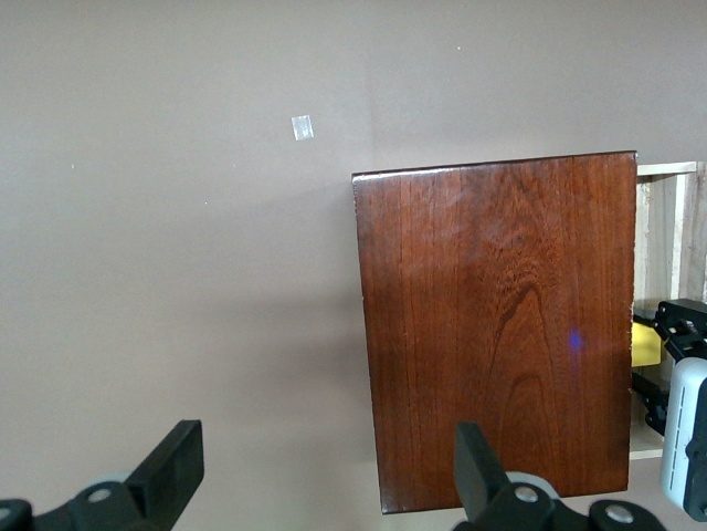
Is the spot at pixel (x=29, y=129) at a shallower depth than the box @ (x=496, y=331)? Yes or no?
no
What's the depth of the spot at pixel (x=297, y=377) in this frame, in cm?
62.8 centimeters
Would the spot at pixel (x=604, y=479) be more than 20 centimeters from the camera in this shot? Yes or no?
yes
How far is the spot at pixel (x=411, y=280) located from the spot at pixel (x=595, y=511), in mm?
303 millimeters
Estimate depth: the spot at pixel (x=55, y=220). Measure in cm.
58.4 centimeters
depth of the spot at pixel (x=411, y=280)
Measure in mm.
395 millimeters
